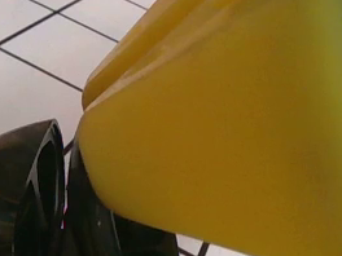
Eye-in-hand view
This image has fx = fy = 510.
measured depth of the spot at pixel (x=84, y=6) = 49.9 cm
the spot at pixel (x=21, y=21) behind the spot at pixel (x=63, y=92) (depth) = 6.2 cm
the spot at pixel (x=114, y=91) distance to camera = 6.3 cm
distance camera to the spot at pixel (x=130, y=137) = 6.2 cm
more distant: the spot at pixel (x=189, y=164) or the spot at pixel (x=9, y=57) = The spot at pixel (x=9, y=57)
